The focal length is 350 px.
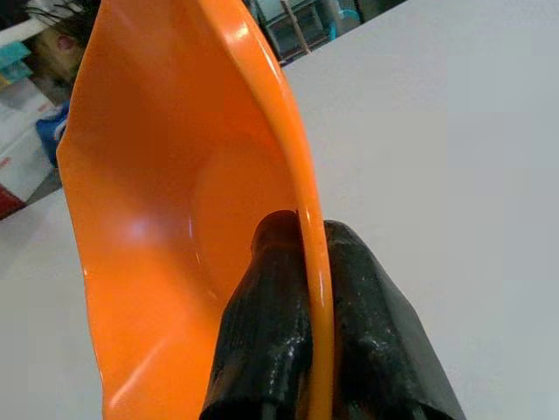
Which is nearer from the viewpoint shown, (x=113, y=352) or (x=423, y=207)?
(x=113, y=352)

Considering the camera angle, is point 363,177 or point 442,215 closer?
point 442,215

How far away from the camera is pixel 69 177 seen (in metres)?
0.173

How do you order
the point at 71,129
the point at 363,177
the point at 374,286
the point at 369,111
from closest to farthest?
the point at 374,286 < the point at 71,129 < the point at 363,177 < the point at 369,111

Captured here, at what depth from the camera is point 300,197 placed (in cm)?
6.3

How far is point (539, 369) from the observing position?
0.474ft

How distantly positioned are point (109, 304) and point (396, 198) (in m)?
0.194

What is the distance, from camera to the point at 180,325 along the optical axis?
172mm

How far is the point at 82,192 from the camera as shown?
0.176 m

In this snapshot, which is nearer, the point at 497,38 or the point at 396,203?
the point at 396,203

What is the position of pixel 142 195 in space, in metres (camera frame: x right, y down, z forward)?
(-0.068, -0.004, 0.173)

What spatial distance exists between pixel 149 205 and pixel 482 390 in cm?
17.1

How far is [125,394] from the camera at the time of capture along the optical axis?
169mm

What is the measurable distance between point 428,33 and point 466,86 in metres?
0.153

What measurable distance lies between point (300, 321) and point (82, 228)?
6.33 inches

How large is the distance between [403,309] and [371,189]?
8.56 inches

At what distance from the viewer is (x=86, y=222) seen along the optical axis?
7.03 inches

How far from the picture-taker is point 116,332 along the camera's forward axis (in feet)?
0.579

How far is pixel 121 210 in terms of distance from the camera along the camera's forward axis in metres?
0.178

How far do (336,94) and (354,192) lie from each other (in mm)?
192

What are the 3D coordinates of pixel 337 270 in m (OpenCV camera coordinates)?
(0.010, 0.012, 0.066)

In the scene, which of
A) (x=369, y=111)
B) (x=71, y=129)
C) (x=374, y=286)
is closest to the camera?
(x=374, y=286)

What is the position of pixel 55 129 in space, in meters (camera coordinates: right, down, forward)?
(-0.471, -0.153, 0.729)
